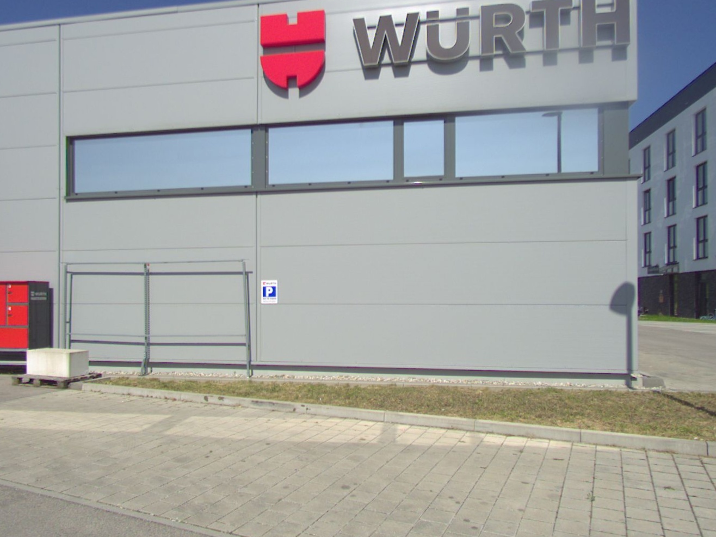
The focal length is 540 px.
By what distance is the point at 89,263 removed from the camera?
989 centimetres

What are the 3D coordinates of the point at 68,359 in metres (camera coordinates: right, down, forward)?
(-4.65, 1.42, 8.35)

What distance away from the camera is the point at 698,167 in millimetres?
35578

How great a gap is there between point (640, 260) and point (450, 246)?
2.93 metres

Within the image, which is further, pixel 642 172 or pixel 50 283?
pixel 50 283

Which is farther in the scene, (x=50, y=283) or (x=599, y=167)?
(x=50, y=283)

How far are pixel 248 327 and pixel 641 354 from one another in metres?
6.43

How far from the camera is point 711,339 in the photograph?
18.7 metres

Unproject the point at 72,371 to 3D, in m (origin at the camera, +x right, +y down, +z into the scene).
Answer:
(-4.62, 1.61, 8.41)

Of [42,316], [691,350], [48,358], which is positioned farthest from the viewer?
[691,350]

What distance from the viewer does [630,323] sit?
8.83 m

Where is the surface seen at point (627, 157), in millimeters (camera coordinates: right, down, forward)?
(4249, -1709, 9035)

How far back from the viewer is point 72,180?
34.0 feet

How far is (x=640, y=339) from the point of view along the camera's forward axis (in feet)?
28.9

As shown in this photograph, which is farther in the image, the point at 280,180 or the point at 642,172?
the point at 280,180

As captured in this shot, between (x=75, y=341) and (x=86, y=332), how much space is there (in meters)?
0.33

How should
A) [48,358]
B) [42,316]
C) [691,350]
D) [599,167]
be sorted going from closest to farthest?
1. [48,358]
2. [599,167]
3. [42,316]
4. [691,350]

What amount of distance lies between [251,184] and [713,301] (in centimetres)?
3252

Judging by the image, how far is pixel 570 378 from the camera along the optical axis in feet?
29.5

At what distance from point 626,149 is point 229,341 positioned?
7.27 m

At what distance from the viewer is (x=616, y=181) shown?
8935 mm

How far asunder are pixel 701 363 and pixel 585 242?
5574mm

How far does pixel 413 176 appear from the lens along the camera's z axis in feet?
31.0
